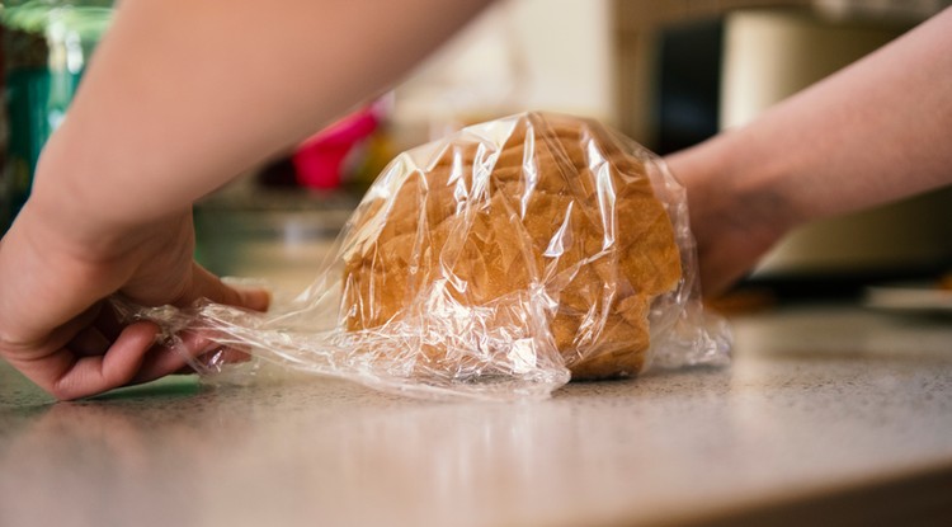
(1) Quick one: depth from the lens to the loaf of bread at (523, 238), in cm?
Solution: 51.0
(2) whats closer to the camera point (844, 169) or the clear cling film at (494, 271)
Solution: clear cling film at (494, 271)
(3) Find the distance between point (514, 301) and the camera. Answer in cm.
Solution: 50.3
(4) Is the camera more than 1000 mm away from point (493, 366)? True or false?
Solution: False
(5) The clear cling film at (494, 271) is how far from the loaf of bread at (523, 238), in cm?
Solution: 1.7
